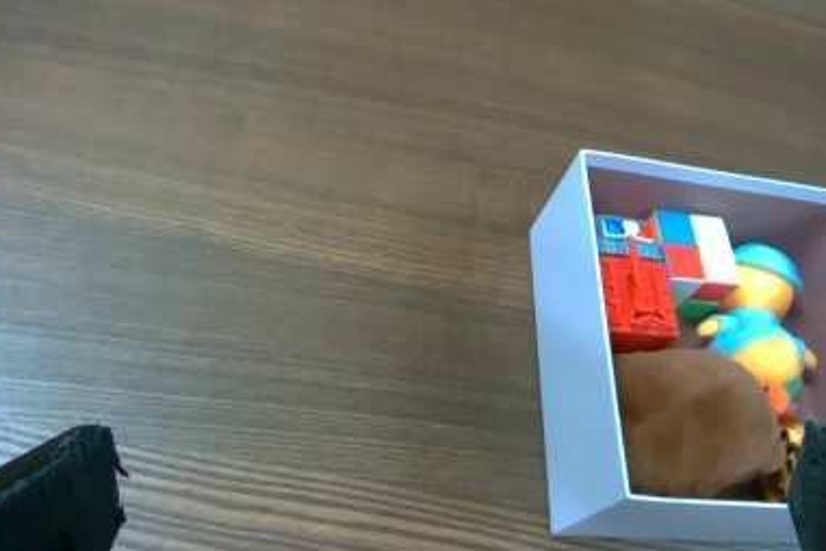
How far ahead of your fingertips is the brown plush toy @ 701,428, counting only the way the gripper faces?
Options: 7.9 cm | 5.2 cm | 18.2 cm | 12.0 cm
18.2 cm
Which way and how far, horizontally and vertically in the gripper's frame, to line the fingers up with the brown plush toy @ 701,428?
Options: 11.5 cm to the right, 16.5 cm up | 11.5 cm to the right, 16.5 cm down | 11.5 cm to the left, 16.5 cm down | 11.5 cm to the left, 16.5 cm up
11.5 cm to the right, 16.5 cm down
